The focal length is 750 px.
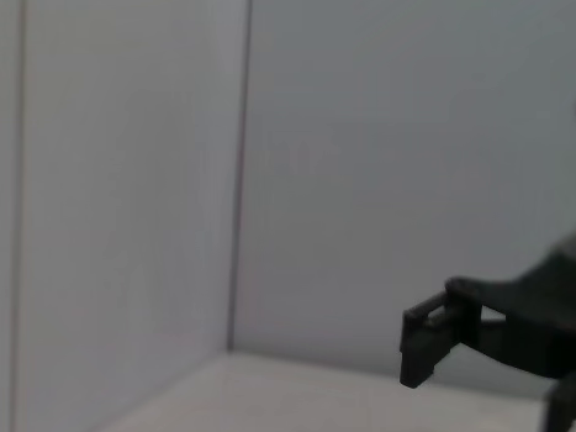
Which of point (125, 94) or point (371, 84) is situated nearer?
point (125, 94)

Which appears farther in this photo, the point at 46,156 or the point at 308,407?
the point at 308,407

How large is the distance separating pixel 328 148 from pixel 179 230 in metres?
0.205

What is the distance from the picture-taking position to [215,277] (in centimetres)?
83.8

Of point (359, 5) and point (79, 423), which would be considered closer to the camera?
point (79, 423)

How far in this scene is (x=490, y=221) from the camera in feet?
2.690

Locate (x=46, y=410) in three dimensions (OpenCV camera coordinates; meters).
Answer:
(-0.183, 0.147, 0.567)

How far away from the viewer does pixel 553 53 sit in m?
0.794

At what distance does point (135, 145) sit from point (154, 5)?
0.407 ft

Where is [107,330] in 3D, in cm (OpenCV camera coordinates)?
(-15.4, 9.8, 63.9)

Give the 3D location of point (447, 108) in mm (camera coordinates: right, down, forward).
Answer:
(171, -117, 817)

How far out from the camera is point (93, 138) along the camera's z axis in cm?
58.8

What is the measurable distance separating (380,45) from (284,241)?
244 millimetres

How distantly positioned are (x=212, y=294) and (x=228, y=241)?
0.067m

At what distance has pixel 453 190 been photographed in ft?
2.705

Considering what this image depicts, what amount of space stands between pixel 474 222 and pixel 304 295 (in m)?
0.207

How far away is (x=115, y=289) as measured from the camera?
64.3 centimetres

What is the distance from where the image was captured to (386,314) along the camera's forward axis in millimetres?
851

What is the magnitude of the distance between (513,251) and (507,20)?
0.243m

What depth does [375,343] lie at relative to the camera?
0.856 meters

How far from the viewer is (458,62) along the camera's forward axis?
2.657ft
